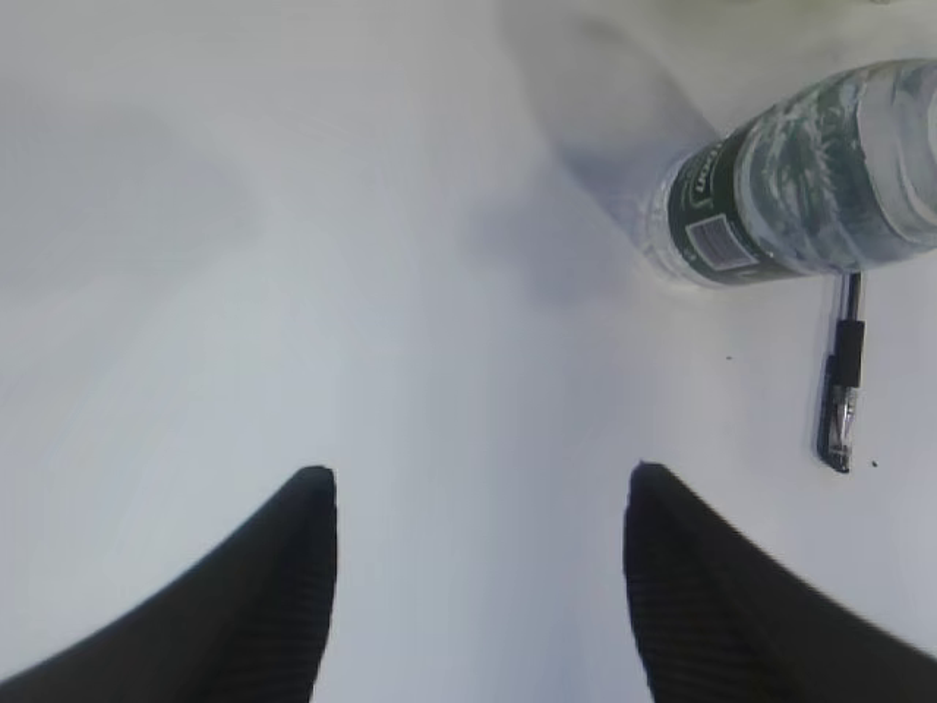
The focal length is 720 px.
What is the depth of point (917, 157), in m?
0.183
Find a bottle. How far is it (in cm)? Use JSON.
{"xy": [822, 186], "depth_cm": 20.4}
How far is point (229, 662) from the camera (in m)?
0.072
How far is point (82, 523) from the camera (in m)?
0.282
